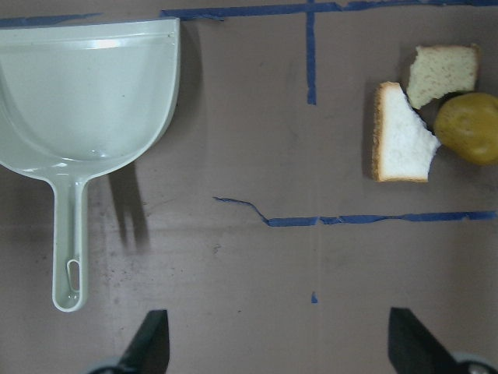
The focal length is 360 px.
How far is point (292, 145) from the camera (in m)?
0.42
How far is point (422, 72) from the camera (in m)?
0.39
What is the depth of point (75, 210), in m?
0.37
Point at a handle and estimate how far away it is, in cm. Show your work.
Pixel: (70, 280)
Edge pixels: (69, 176), (69, 311)
Size in the image = 311 − 176 = 135 px
True size ≈ 13.3 cm
Depth = focal length × true size ÷ size in the image = 360 × 13.3 ÷ 135 = 35.5 cm
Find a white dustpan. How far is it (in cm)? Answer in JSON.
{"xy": [89, 91], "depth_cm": 41.3}
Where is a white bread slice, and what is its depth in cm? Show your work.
Pixel: (405, 147)
Edge pixels: (374, 131), (431, 133)
Size in the image = √((431 − 374)² + (133 − 131)²) = 57 px
True size ≈ 6.2 cm
Depth = focal length × true size ÷ size in the image = 360 × 6.2 ÷ 57 = 39.2 cm
